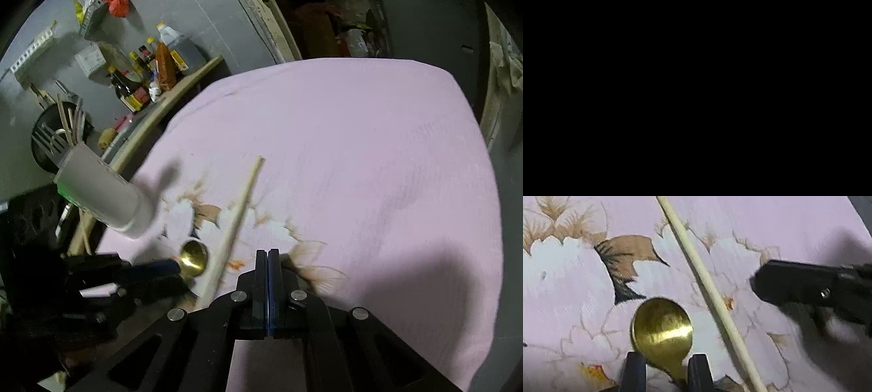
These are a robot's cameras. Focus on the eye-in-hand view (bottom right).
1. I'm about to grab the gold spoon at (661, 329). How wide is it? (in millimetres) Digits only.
25
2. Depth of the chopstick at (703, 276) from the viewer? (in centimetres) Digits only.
15.9
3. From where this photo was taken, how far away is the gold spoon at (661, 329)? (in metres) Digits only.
0.133
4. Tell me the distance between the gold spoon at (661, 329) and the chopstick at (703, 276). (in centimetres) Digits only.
3.9
